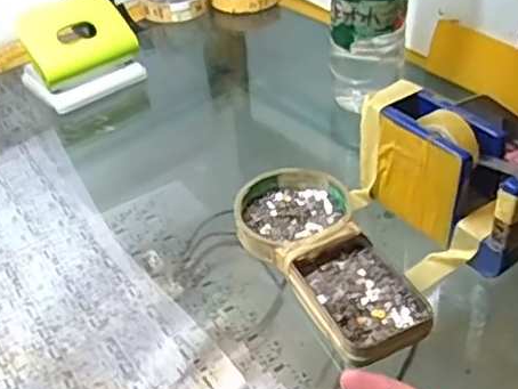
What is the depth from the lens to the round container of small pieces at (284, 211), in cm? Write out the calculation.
Opposite edges: (239, 241), (340, 182)
Physical size across the line of sight ≈ 8.4 cm
Size in the image = √((340 − 239)² + (241 − 182)²) = 117 px
Focal length ≈ 660 px
Depth = focal length × physical size / size in the image = 660 × 8.4 / 117 = 47.4 cm
